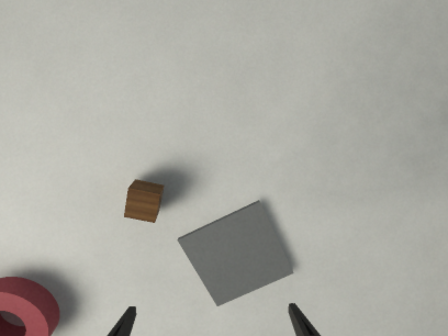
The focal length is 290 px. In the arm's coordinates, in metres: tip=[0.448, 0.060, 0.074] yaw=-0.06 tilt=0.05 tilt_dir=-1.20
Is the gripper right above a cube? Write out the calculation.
Cube: at (143, 201)
Spot straight below the gripper: (209, 235)
Error right in the picture ≈ -0.044 m
Error up in the picture ≈ 0.035 m
Picture right, in the arm's axes = (cos(yaw), sin(yaw)) = (cos(-0.06), sin(-0.06)) = (0.998, -0.060)
Picture up, in the arm's axes = (-sin(yaw), cos(yaw)) = (0.060, 0.998)
Move = error right * picture right + error up * picture up = -0.044 * (0.998, -0.060) + 0.035 * (0.060, 0.998) = (-0.042, 0.038) m
New position = tip + move = (0.448, 0.060) + (-0.042, 0.038) = (0.406, 0.098) m
Length of the move = sqrt((-0.042)^2 + 0.038^2) = 0.057 m
Lined up (within 0.02 m)? 0.057 >= 0.02, so no
